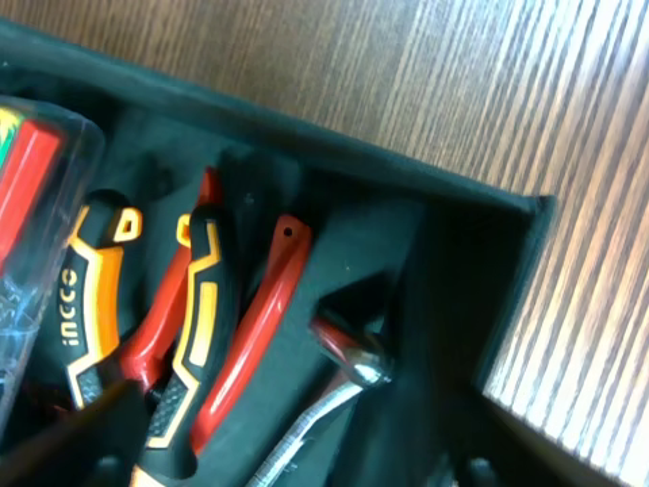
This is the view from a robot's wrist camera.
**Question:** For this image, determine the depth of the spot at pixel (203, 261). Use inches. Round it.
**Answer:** ~5 in

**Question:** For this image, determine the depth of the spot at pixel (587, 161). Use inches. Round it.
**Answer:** ~7 in

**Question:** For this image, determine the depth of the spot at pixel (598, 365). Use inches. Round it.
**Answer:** ~7 in

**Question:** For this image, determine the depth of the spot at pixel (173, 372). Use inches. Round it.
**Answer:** ~5 in

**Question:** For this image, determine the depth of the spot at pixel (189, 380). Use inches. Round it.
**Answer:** ~5 in

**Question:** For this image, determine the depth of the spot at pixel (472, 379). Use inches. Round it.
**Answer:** ~4 in

